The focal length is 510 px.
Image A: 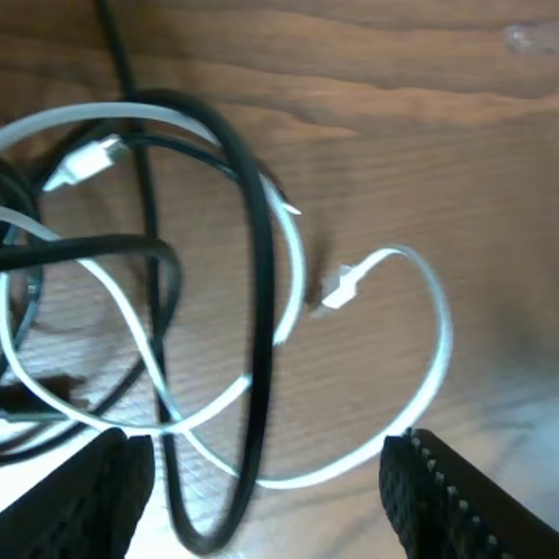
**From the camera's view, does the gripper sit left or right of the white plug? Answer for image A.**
right

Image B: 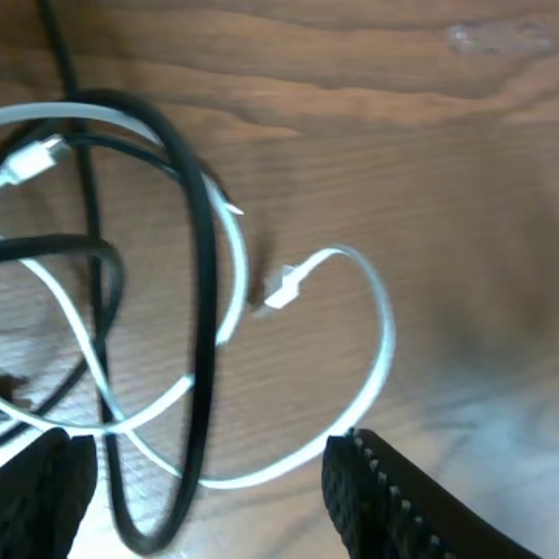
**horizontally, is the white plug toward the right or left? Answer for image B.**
left

